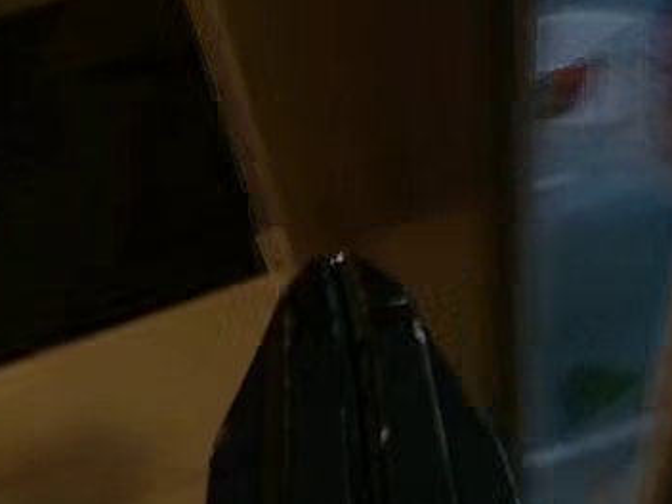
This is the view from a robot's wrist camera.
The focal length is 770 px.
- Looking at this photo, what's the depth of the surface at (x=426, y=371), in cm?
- 8.6 centimetres
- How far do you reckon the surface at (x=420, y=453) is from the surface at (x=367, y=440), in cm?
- 0.5 centimetres
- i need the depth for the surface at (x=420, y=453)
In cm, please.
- 7.7 centimetres
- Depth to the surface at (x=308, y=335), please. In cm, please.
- 8.9 centimetres
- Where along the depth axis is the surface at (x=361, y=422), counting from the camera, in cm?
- 7.9 centimetres
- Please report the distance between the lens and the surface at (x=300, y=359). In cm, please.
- 8.6 centimetres
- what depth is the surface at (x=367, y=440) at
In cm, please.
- 7.7 centimetres
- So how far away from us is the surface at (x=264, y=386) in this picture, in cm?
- 8.3 centimetres
